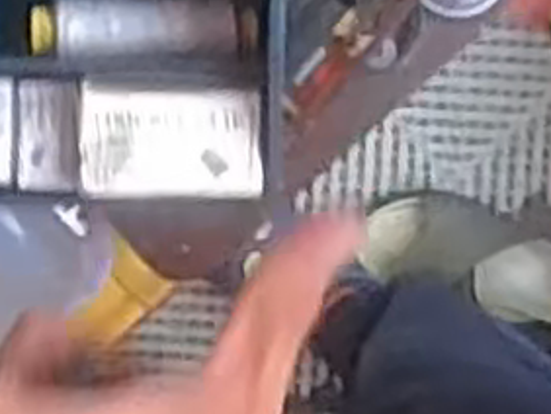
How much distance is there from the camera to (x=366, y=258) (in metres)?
1.406

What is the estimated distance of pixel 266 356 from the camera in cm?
39.8

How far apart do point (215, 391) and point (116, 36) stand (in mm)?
104

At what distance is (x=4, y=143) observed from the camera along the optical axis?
388 millimetres

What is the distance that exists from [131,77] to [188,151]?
31 millimetres

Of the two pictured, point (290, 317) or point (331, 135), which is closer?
point (290, 317)

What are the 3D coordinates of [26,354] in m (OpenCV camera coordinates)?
(-0.076, 0.045, 0.427)

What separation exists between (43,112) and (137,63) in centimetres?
3.0

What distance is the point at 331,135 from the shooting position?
2.964 feet

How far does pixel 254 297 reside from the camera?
0.397 meters

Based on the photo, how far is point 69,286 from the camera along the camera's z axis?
3.581ft

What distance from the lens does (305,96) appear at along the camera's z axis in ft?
2.517

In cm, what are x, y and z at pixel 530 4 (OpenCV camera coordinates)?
(6.0, -4.8, 33.3)

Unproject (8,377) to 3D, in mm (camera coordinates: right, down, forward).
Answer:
(-81, 52, 427)

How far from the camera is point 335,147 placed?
910 millimetres

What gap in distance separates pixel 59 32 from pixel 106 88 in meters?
0.031

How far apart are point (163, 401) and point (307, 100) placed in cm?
39.9

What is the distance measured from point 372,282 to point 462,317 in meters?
0.259

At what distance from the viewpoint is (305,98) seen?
768 mm

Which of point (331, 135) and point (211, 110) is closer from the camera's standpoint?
point (211, 110)
